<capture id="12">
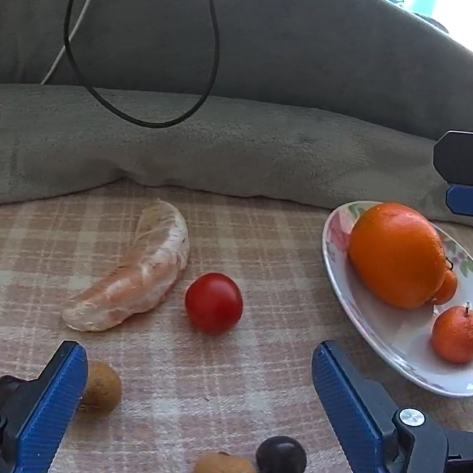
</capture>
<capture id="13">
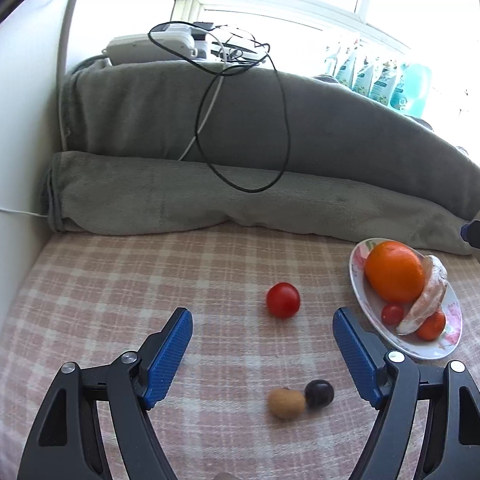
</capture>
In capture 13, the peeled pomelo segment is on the right.
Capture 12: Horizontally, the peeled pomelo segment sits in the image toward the left.
